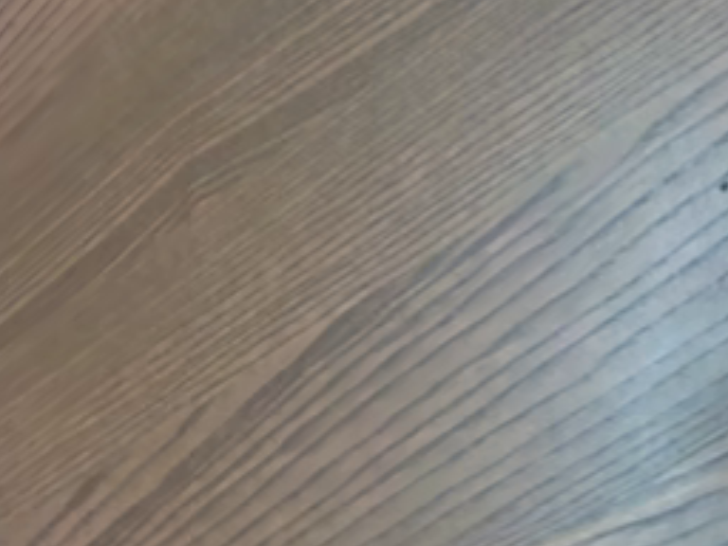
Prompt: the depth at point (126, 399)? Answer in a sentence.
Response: The distance from the camera to point (126, 399) is 0.448 m.

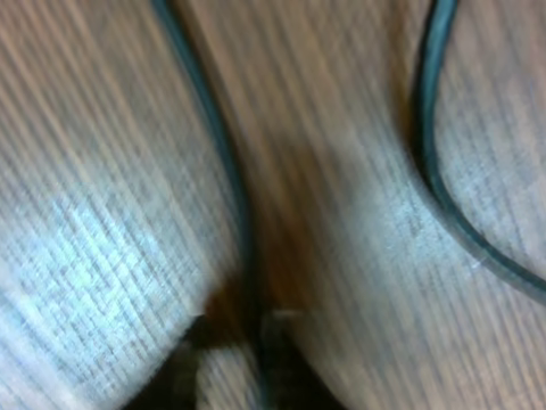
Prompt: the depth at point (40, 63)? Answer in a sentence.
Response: The distance from the camera to point (40, 63) is 0.077 m.

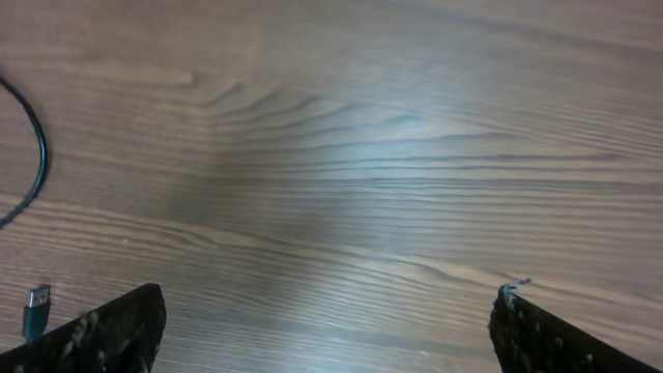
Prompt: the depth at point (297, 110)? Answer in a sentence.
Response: The distance from the camera to point (297, 110) is 0.275 m.

